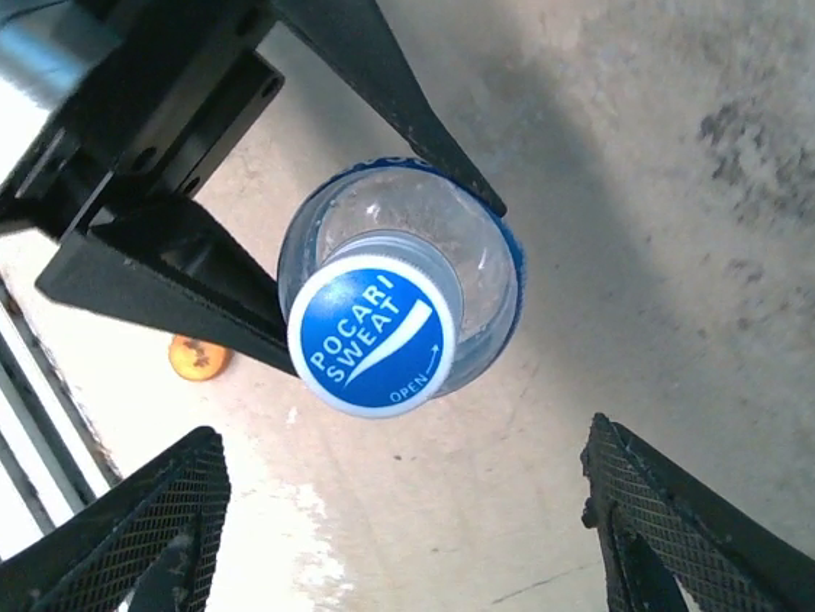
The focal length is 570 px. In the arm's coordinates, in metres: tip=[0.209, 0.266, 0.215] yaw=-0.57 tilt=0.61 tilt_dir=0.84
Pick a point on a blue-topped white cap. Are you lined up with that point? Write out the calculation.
Blue-topped white cap: pixel (373, 325)
Spot straight below the gripper: (366, 366)
Gap right in the image ≈ -0.005 m
Gap up in the image ≈ 0.021 m
Image right, in the arm's axes = (cos(yaw), sin(yaw)) = (cos(-0.57), sin(-0.57)) = (0.842, -0.540)
Image up, in the arm's axes = (-sin(yaw), cos(yaw)) = (0.540, 0.842)
Move = gap right · image right + gap up · image up = -0.005 · (0.842, -0.540) + 0.021 · (0.540, 0.842) = (0.007, 0.020) m
New position = tip + move = (0.209, 0.266) + (0.007, 0.020) = (0.216, 0.286) m
Length of the move = √(0.007² + 0.020²) = 0.021 m
Lined up (within 0.02 m)? 0.021 ≥ 0.02, so no
